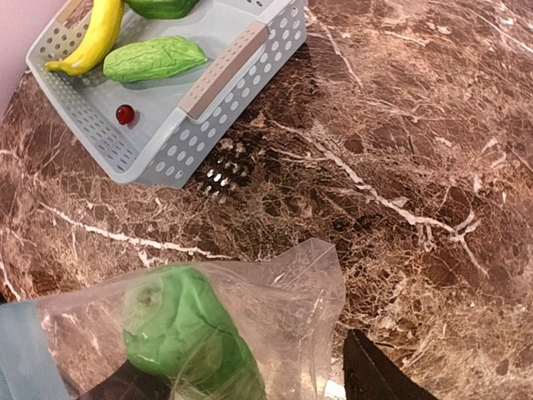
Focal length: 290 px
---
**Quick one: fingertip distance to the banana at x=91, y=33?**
34 centimeters

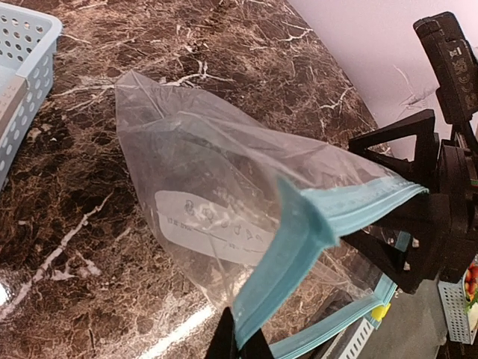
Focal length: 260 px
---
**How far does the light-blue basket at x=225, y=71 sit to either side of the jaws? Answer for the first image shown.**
Left 2 centimeters

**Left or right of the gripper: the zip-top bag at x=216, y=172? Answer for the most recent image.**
Left

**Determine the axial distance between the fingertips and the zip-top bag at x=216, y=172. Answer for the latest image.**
17 centimeters

